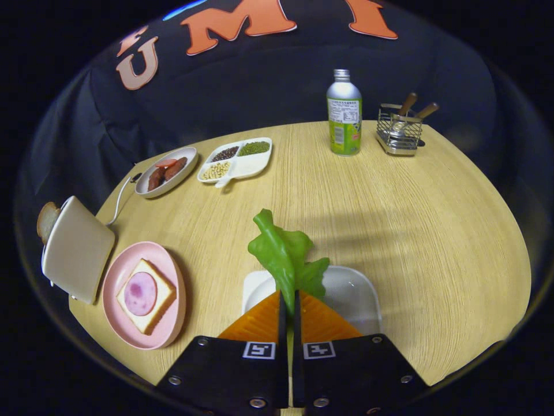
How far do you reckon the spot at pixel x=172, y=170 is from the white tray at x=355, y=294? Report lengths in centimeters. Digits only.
49.3
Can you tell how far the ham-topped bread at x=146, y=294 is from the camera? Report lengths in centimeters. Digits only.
18.4
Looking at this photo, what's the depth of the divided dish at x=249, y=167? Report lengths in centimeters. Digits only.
34.5
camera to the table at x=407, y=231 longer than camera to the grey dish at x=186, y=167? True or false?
False.
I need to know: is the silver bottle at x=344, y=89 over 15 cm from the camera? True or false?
True.
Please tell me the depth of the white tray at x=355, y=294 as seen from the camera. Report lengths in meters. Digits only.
0.158
